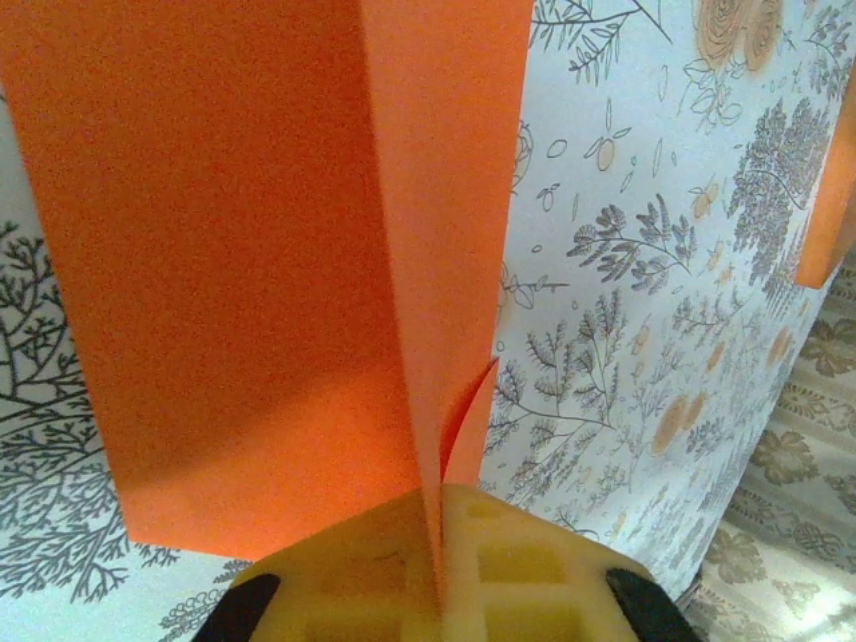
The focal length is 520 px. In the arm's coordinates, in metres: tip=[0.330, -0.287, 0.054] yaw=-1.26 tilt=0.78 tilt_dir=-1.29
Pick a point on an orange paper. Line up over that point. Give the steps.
Orange paper: at (272, 181)
Where the gripper would land: (377, 462)
Gap right in the image ≈ -0.011 m
Gap up in the image ≈ 0.058 m
Image right, in the arm's axes = (cos(yaw), sin(yaw)) = (cos(-1.26), sin(-1.26)) = (0.306, -0.952)
Image up, in the arm's axes = (-sin(yaw), cos(yaw)) = (0.952, 0.306)
Move = gap right × image right + gap up × image up = -0.011 × (0.306, -0.952) + 0.058 × (0.952, 0.306) = (0.052, 0.028) m
Goal = tip + move = (0.330, -0.287) + (0.052, 0.028) = (0.382, -0.259) m
Length of the move = √(0.052² + 0.028²) = 0.059 m
Lined up already (within 0.02 m)? 0.059 ≥ 0.02, so no
